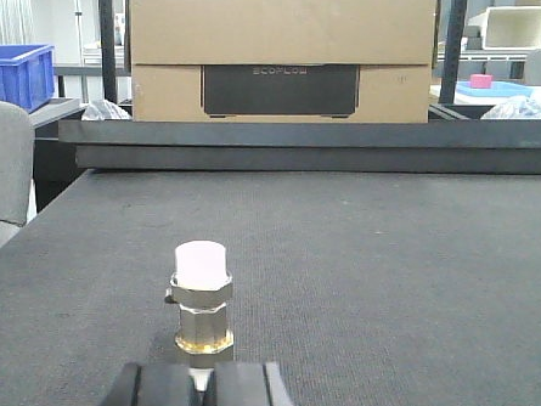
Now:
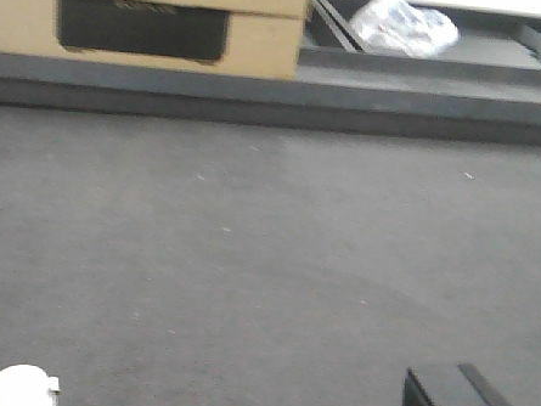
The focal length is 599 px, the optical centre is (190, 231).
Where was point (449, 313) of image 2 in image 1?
out of view
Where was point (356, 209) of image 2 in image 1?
[519, 218]
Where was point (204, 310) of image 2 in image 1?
[367, 281]
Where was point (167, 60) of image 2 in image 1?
[302, 117]
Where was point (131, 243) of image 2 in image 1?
[284, 242]
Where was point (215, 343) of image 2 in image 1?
[383, 301]
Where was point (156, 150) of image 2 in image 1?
[298, 188]
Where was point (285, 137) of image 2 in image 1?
[427, 177]
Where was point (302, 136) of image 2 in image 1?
[445, 175]
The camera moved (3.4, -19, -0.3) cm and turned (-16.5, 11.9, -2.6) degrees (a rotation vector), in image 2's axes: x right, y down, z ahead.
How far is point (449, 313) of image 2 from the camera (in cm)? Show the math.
Match in image 1: out of view, so can't triangulate
Depth by eye ≈ 62.6 cm
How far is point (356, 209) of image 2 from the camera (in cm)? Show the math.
Match in image 1: (519, 218)
Lens distortion: small
Corrected for the turn = (519, 218) rotated by (16.5, -11.9, 2.6) degrees = (386, 60)
Shift in y = 60 − 209 = -149 px
Pixels from centre = 60 − 231 = -171 px
Depth = (focal length × move down − pixels from centre × move ahead) ÷ shift = (599 × (-19) − (-171) × (-0.3)) ÷ (-149) = (-11381 − 51.3) ÷ (-149) = -11432.3 ÷ (-149) = 76.7 cm
